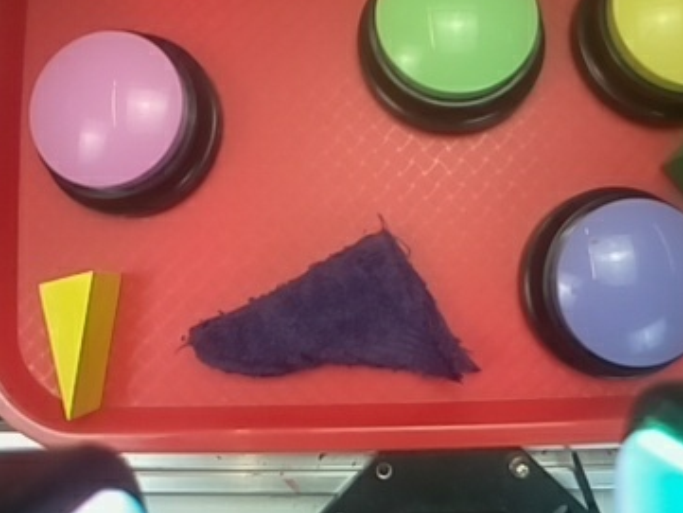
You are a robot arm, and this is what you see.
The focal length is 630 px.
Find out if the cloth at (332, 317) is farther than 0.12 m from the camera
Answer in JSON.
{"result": true}

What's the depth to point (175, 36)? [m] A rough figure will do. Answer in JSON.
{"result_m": 0.31}

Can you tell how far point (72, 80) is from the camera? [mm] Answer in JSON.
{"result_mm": 277}

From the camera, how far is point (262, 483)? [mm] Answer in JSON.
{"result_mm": 289}

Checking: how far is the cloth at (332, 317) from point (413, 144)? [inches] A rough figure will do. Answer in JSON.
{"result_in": 4}

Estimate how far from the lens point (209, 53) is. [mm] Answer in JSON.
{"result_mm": 308}

